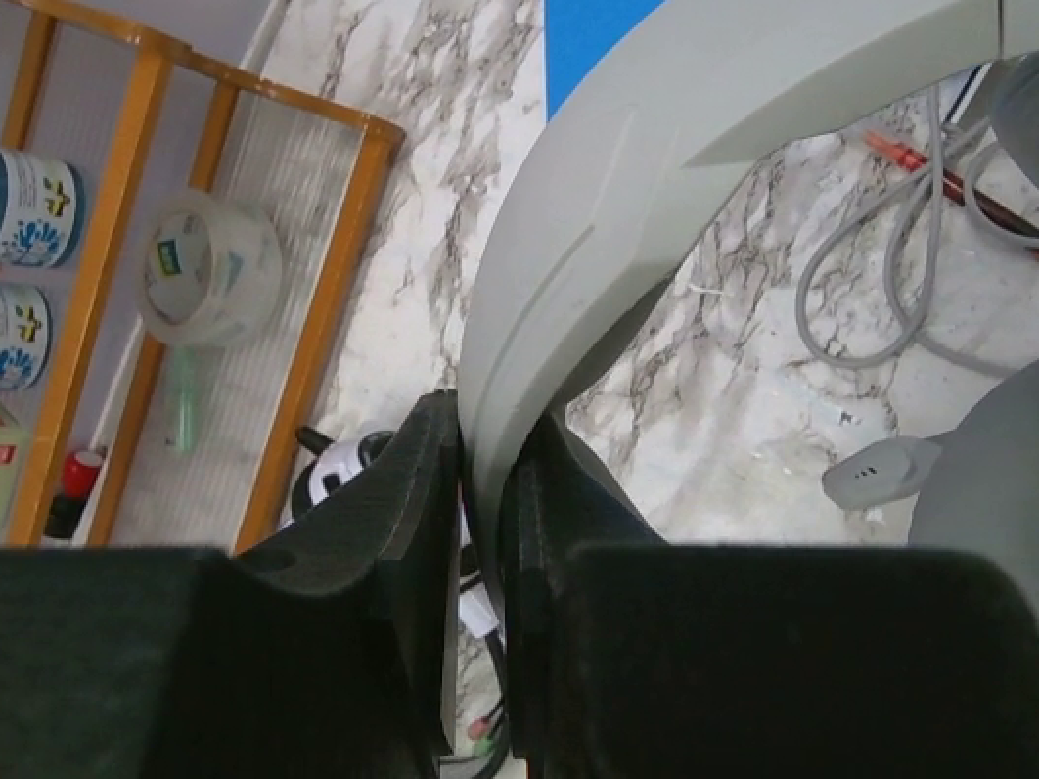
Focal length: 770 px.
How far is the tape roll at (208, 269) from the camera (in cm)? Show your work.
Physical span ≈ 10.7 cm
Edge pixels: (210, 194), (210, 347)
Span in the image = 347 − 194 = 153 px
Distance from the camera = focal length × physical span ÷ span in the image = 770 × 10.7 ÷ 153 = 53.8 cm
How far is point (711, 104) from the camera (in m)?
0.089
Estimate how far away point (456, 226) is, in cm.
49.1
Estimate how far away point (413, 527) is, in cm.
8.2
